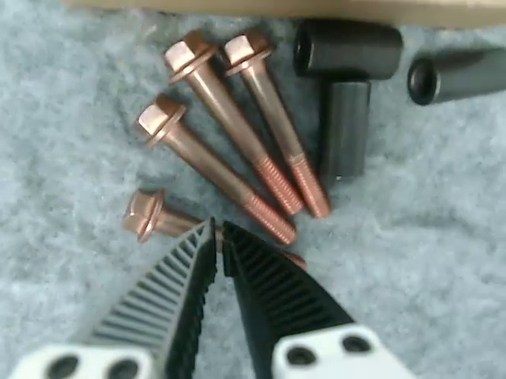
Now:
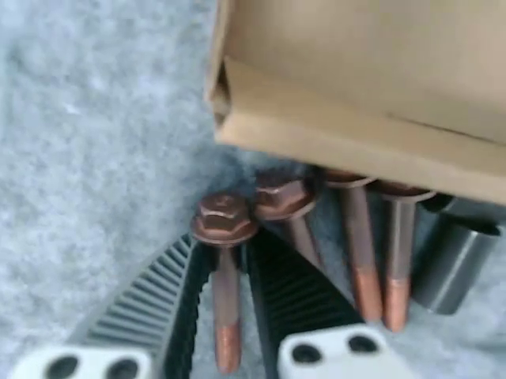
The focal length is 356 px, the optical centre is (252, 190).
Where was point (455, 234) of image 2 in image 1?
[334, 93]
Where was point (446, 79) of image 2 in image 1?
out of view
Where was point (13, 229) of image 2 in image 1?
out of view
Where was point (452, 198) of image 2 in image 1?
[311, 50]
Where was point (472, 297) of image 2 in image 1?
[387, 166]
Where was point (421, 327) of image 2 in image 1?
[349, 210]
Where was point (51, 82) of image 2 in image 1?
out of view
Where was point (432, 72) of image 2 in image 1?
out of view
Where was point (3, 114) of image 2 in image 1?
out of view
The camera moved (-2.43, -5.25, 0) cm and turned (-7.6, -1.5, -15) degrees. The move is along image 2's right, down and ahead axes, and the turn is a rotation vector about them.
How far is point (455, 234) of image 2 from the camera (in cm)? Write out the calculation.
Match in image 1: (334, 93)
Lens distortion: small
With the camera's turn undone = (334, 93) rotated by (7.6, 1.5, 15) degrees = (377, 67)
Shift in y = 67 - 234 = -167 px
Pixels from centre = 67 - 190 = -123 px
Depth = (focal length * move down - pixels from centre * move ahead) / shift = (356 * (-5.25) - (-123) * 0) / (-167) = (-1869 - 0) / (-167) = -1869 / (-167) = 11.2 cm
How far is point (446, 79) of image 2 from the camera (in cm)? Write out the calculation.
Match in image 1: out of view, so can't triangulate
Depth ≈ 10.2 cm
